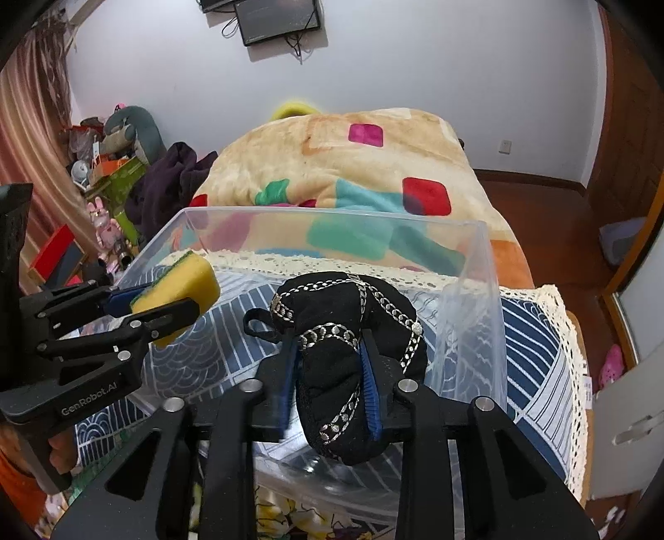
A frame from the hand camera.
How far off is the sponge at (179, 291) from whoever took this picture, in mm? 139 millimetres
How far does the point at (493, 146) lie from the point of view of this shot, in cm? 115 centimetres
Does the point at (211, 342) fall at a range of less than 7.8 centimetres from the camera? nope
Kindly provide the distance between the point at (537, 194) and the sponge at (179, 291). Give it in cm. 191 centimetres
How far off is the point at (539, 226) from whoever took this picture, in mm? 1027 millimetres
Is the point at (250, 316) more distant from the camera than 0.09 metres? yep
